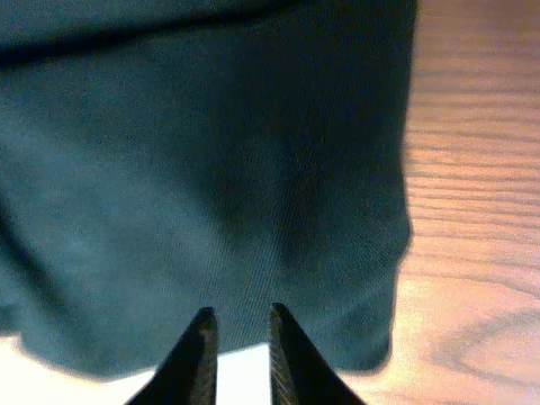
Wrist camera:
gripper line to the fabric near 143,146, vertical (wrist cam) (mm; positive means up): +33
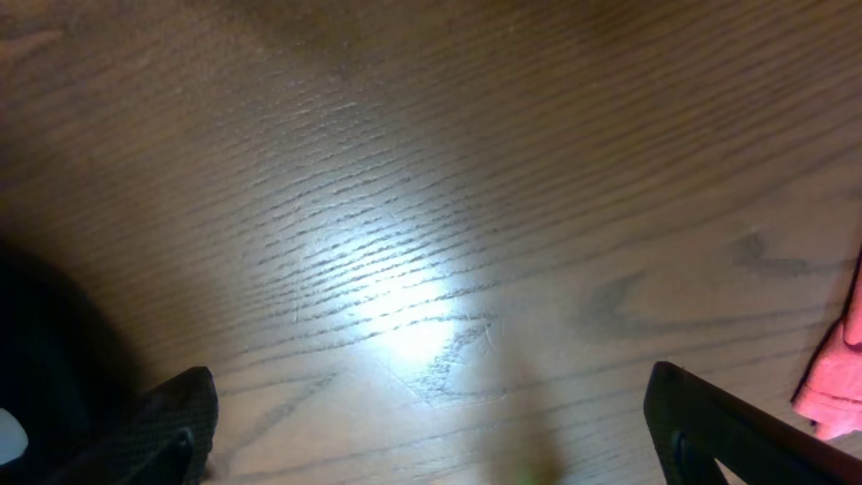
gripper line to the fabric near 827,402, vertical (wrist cam) (mm; count up as positive): -112
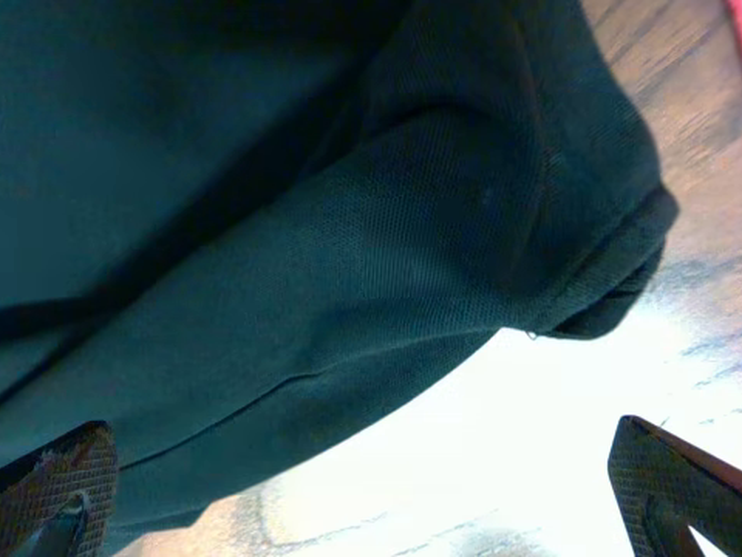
gripper line to the fabric near 228,203, vertical (wrist cam) (mm; count up as positive): +26
